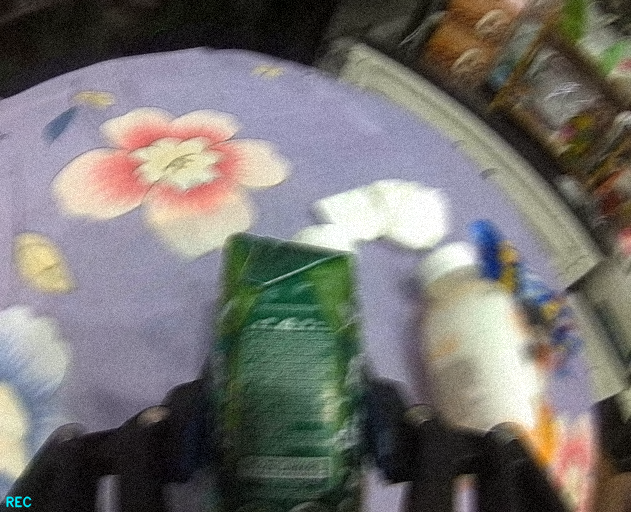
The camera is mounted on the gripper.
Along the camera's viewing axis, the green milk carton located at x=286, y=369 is 3.3 inches out.
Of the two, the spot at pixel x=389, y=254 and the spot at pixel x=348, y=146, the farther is the spot at pixel x=348, y=146.
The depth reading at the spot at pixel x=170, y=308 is 5.4 inches.
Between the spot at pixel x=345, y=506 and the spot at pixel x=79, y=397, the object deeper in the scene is the spot at pixel x=79, y=397.
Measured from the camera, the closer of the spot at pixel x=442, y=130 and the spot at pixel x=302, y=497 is the spot at pixel x=302, y=497.
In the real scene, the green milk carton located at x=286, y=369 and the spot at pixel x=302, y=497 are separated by 1.5 inches, point to point.
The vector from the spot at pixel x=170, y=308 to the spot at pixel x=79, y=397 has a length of 2.5 inches.
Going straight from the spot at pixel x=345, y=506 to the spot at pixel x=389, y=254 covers 6.6 inches.
